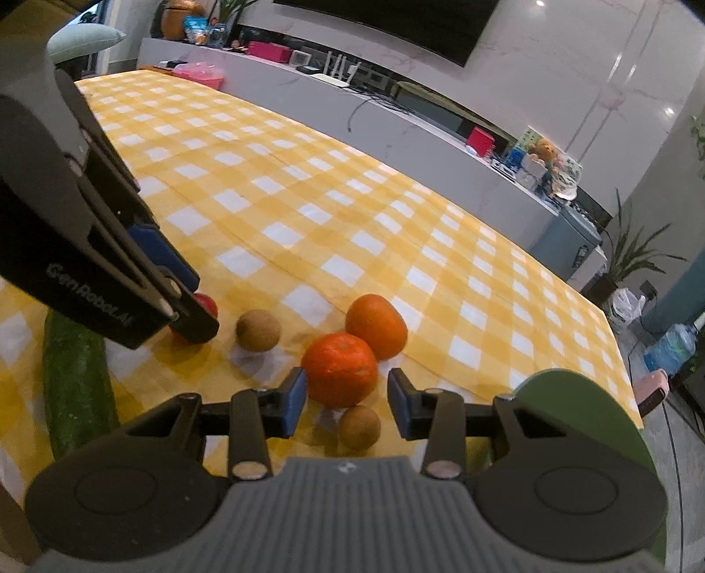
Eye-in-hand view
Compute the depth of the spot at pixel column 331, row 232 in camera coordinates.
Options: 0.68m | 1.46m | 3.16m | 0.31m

0.31m

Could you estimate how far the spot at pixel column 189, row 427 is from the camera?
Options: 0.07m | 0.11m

0.07m

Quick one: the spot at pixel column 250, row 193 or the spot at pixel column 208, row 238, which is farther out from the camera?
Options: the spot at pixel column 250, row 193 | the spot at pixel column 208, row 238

the spot at pixel column 250, row 193

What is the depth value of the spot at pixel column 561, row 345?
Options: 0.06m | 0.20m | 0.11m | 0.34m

0.34m

